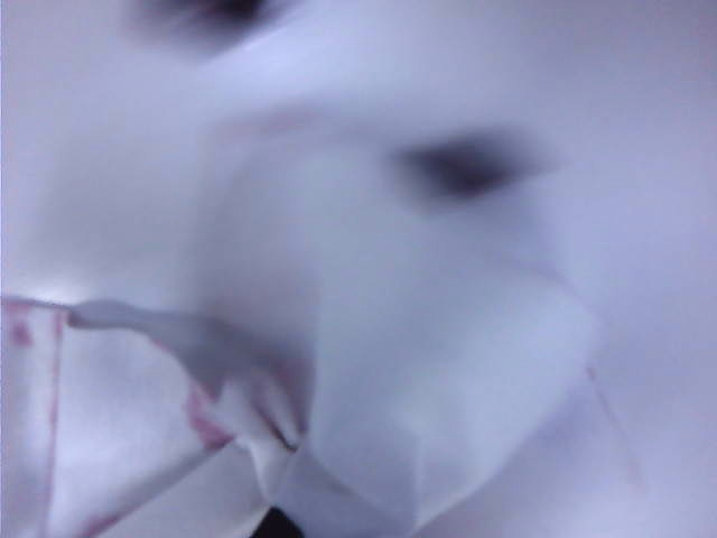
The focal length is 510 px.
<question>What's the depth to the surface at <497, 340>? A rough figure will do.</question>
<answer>Looks like 10 cm.</answer>
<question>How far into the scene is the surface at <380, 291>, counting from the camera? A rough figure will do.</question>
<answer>Approximately 10 cm.</answer>
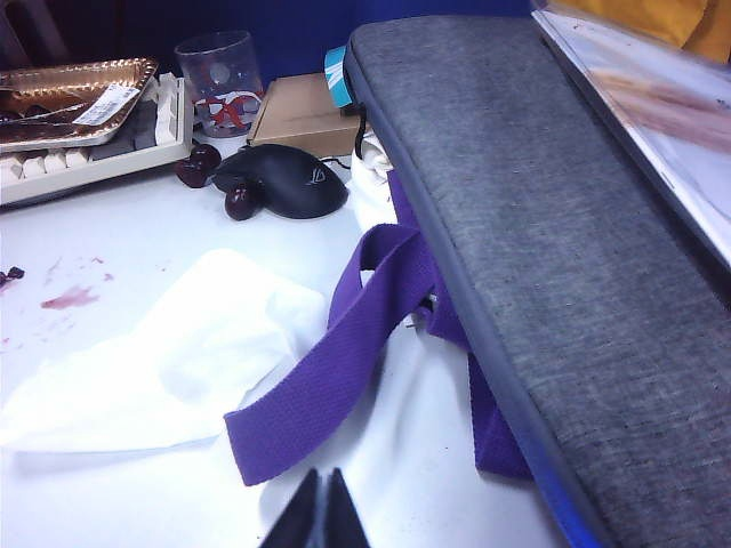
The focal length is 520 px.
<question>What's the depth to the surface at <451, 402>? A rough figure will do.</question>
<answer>Looks like 24 cm.</answer>
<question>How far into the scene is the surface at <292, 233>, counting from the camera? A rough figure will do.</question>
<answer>Approximately 39 cm.</answer>
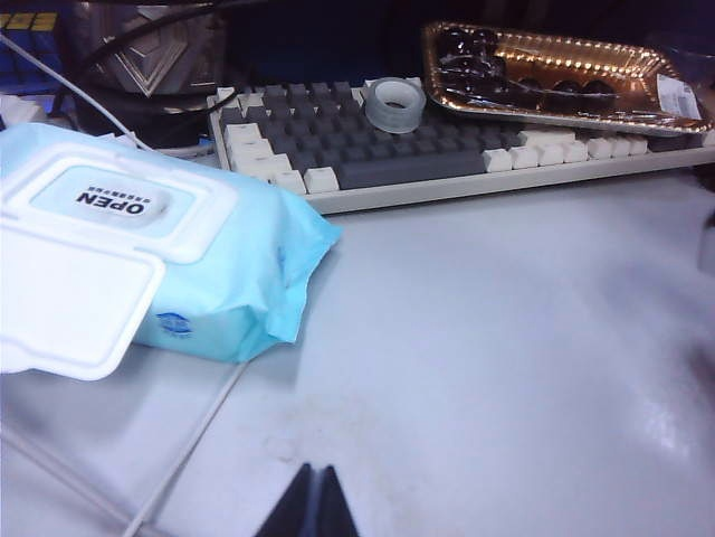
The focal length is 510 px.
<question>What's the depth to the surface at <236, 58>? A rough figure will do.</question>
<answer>Looks like 42 cm.</answer>
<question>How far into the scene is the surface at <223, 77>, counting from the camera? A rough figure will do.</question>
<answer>Approximately 39 cm.</answer>
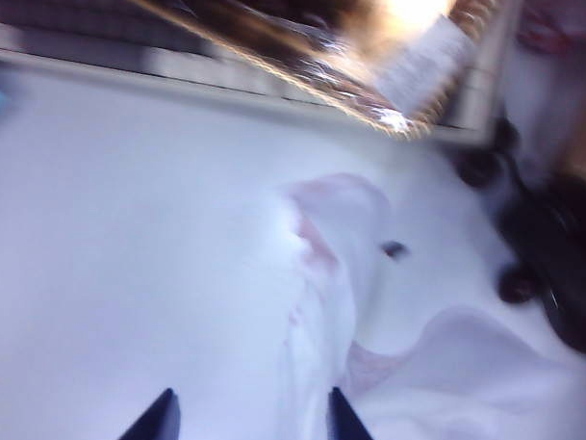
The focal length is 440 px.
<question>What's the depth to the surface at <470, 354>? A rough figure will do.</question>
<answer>Looks like 31 cm.</answer>
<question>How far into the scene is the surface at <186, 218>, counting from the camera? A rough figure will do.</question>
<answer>Approximately 36 cm.</answer>
